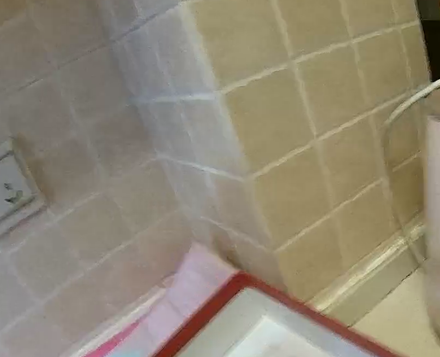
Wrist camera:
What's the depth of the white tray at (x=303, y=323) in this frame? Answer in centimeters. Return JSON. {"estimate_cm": 31.8}
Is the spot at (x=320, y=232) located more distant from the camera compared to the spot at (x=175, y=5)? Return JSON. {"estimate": true}
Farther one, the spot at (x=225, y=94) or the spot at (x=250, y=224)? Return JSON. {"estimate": "spot at (x=250, y=224)"}
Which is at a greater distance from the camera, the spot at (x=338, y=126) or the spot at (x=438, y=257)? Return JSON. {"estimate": "spot at (x=338, y=126)"}
